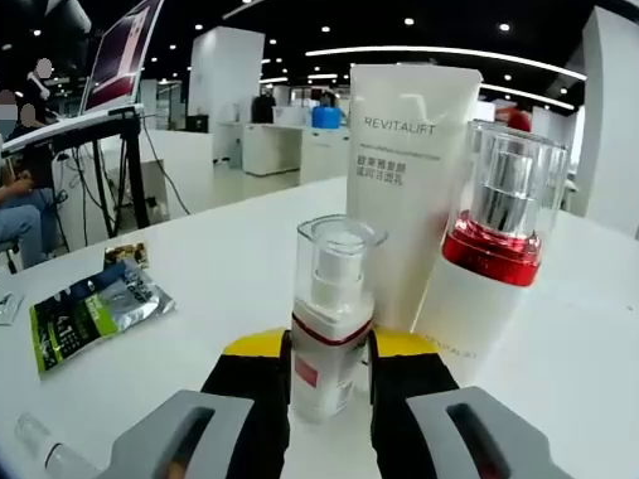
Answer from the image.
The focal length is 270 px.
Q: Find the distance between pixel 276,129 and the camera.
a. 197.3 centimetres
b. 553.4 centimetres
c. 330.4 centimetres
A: c. 330.4 centimetres
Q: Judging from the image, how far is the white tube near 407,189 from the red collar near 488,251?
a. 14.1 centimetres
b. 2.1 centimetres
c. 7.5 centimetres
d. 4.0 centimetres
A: d. 4.0 centimetres
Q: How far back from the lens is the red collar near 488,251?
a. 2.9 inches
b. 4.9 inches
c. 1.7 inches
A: a. 2.9 inches
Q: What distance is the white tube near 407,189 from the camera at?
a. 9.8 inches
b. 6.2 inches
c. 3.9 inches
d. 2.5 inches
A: c. 3.9 inches
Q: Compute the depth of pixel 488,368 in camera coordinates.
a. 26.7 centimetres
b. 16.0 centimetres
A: b. 16.0 centimetres
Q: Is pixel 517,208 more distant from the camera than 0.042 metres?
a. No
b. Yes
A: b. Yes
